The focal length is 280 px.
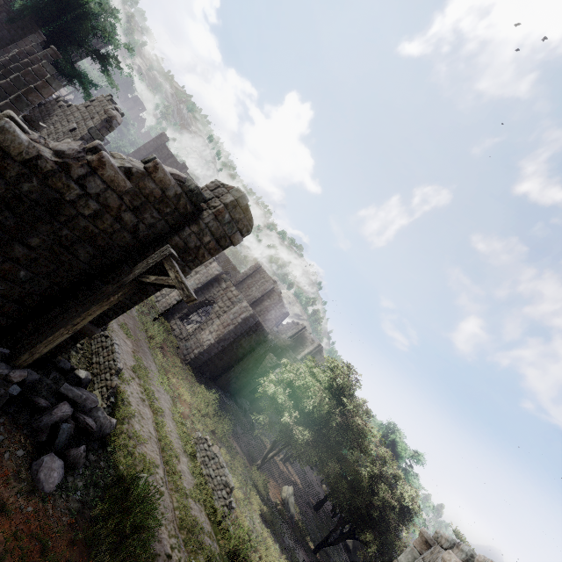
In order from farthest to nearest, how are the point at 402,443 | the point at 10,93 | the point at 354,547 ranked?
the point at 354,547
the point at 402,443
the point at 10,93

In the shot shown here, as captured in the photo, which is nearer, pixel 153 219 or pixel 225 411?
pixel 153 219

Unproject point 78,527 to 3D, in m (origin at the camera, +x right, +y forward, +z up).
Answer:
(-4.11, 5.70, -5.00)

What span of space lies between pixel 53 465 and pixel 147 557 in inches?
124

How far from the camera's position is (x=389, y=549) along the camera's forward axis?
58.4 feet

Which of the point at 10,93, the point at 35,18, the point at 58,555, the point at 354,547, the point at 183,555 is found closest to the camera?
the point at 58,555

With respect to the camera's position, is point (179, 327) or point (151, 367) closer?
point (151, 367)

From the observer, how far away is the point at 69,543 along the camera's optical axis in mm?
5367

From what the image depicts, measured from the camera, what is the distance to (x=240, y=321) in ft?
65.0

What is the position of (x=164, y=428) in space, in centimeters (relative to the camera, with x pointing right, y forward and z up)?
(-450, 1087, -572)

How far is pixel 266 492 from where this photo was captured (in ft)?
55.1

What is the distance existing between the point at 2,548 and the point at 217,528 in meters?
7.42

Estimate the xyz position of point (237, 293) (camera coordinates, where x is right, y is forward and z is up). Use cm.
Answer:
(-334, 2159, -98)

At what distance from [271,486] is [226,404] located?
20.9 ft

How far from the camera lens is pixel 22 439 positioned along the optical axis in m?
5.92

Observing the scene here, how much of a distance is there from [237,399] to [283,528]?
12.3 m

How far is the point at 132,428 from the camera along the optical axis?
921 cm

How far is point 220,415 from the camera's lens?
18.7m

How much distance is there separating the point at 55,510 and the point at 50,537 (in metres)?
0.49

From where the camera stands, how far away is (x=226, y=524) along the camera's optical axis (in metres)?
10.3

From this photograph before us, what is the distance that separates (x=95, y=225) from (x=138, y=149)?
147ft

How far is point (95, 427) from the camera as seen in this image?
24.4 feet
